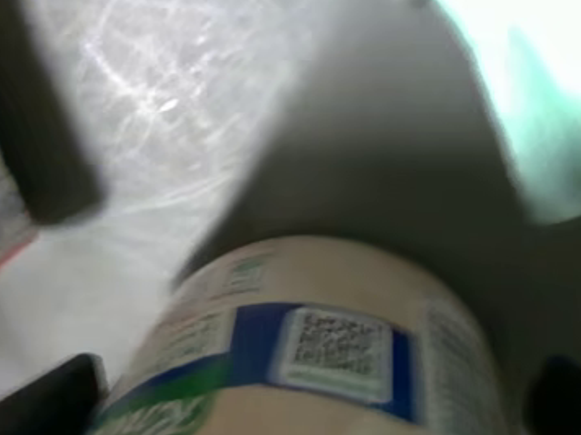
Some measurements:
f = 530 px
<question>Which one is farther, camera-wise: the point at 157,386 or the point at 46,349?</question>
<answer>the point at 46,349</answer>
<question>Which one is farther, camera-wise: the point at 39,362 or the point at 214,127?</question>
<answer>the point at 39,362</answer>
<question>Which one is farther, camera-wise: the point at 330,13 or the point at 82,277?</question>
<answer>the point at 82,277</answer>
<question>please estimate depth for the point at 82,276
(in millimeters)</question>
<answer>approx. 114 millimetres</answer>
<question>How far do you reckon the point at 157,386 is from the point at 82,277 (millimeters)?</question>
<answer>approx. 49 millimetres</answer>
<question>Based on this photo, what's the distance between the point at 46,349 and the point at 39,362 (millimeters)?</question>
<answer>approx. 5 millimetres</answer>
<question>Not the pixel distance, the real one: how far is the point at 82,276 from the point at 330,13 (millimeters)?</question>
<answer>approx. 74 millimetres</answer>
